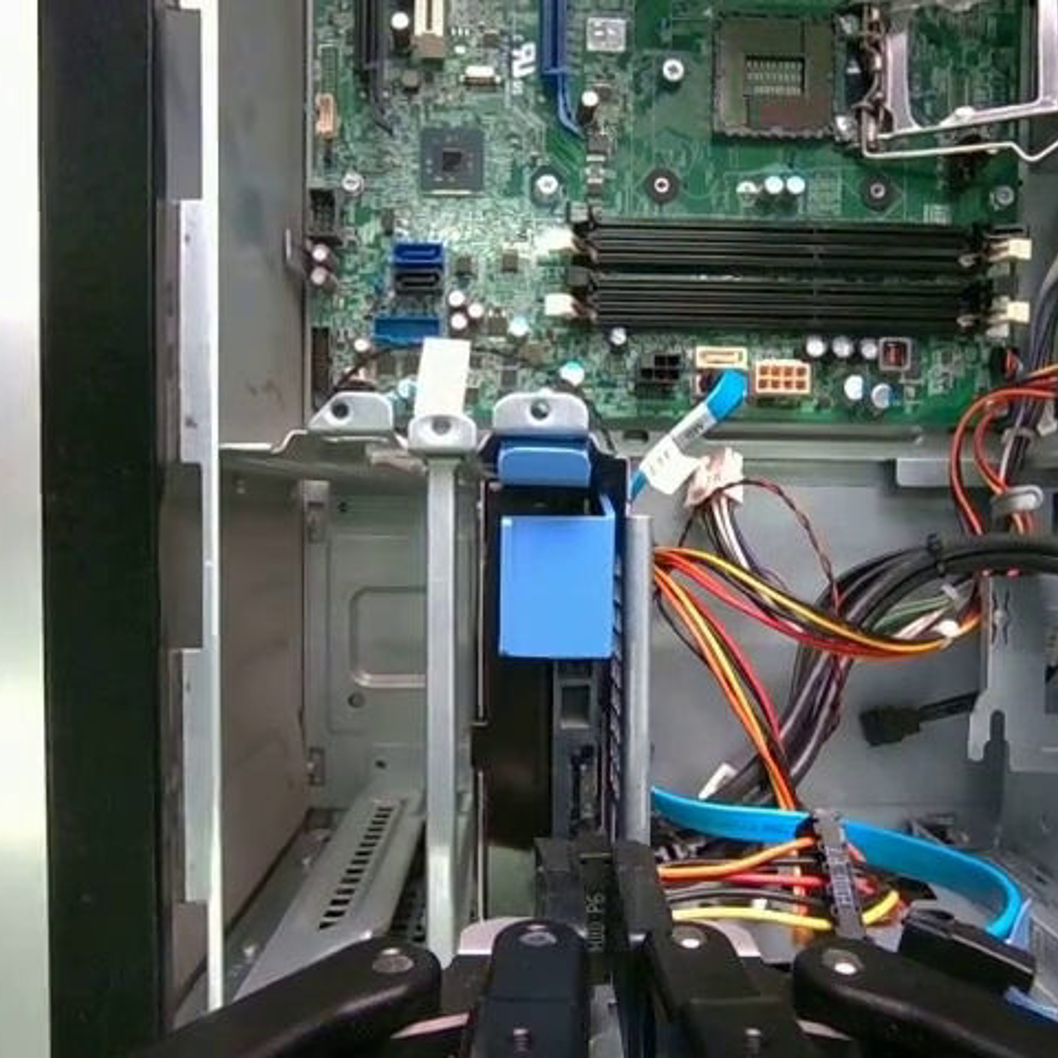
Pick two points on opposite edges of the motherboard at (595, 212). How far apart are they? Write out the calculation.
Real span ≈ 24.4 cm
Endpoints: (309, 212), (1015, 212)
Span in the image = 1015 − 309 = 706 px
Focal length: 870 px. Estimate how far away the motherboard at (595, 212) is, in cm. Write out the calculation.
Distance from the camera = focal length × real span / span in the image = 870 × 24.4 / 706 = 30.1 cm
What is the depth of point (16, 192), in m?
0.314
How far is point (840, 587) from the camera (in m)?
0.278
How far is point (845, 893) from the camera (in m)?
0.163
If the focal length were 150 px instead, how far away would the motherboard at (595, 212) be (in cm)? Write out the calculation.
Distance from the camera = focal length × real span / span in the image = 150 × 24.4 / 706 = 5.2 cm
